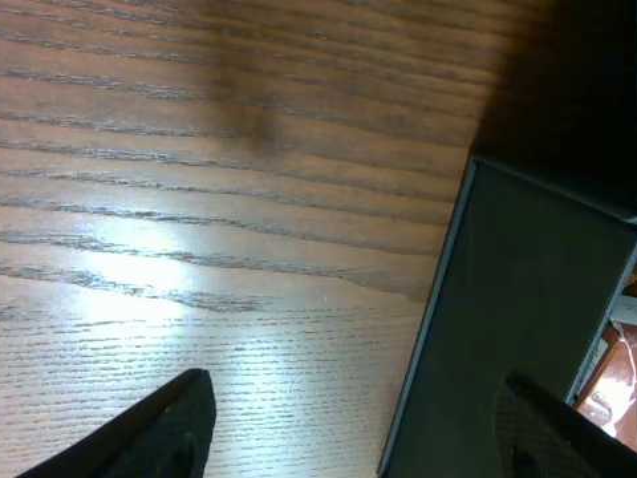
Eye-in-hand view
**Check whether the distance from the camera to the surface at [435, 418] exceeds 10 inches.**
No

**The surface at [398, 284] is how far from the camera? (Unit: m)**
0.187 metres

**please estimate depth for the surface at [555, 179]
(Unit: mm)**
128 millimetres

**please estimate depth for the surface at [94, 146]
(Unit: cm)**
14.5 centimetres

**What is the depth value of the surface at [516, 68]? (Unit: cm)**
15.8 centimetres

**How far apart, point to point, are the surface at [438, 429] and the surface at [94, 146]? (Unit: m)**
0.170 metres

